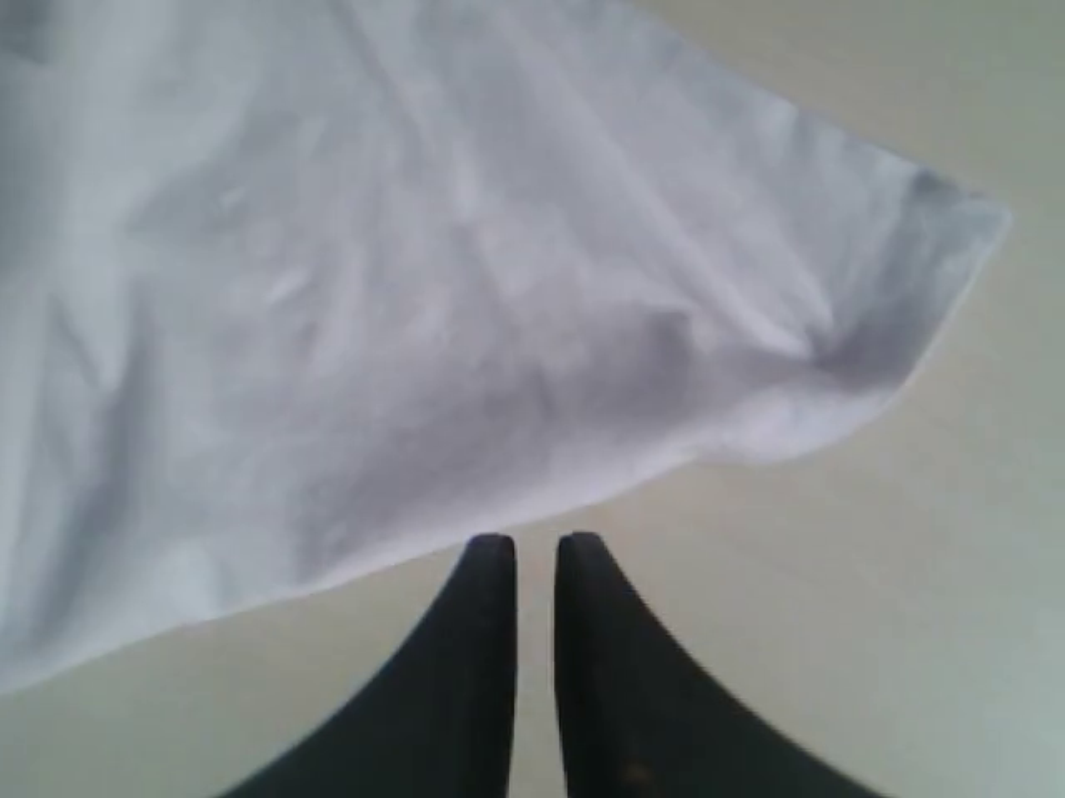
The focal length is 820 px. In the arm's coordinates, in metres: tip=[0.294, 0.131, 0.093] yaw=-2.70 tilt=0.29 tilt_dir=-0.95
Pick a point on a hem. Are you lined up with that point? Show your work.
Hem: pixel (501, 501)
Where the gripper would land: (549, 459)
Offset right in the picture ≈ -0.014 m
Offset up in the picture ≈ -0.012 m
Picture right, in the arm's axes = (cos(yaw), sin(yaw)) = (cos(-2.70), sin(-2.70)) = (-0.904, -0.427)
Picture up, in the arm's axes = (-sin(yaw), cos(yaw)) = (0.427, -0.904)
Move = offset right × picture right + offset up × picture up = -0.014 × (-0.904, -0.427) + (-0.012) × (0.427, -0.904) = (0.008, 0.017) m
New position = tip + move = (0.294, 0.131) + (0.008, 0.017) = (0.302, 0.148) m
Distance to move = √(0.008² + 0.017²) = 0.019 m
Lined up (within 0.02 m)? 0.019 < 0.02, so yes
